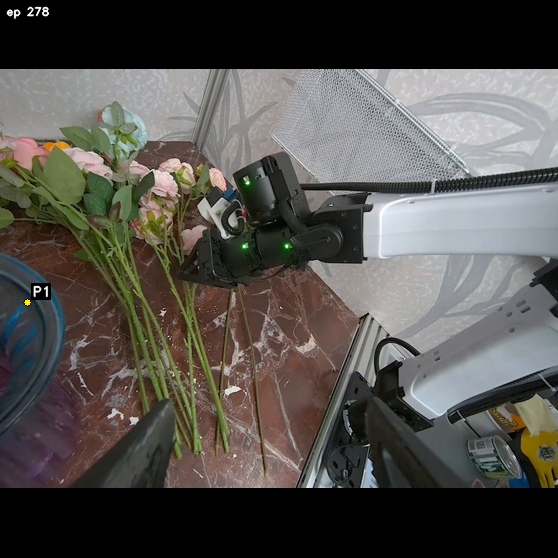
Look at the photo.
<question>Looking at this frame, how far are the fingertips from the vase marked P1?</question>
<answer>13.2 cm</answer>
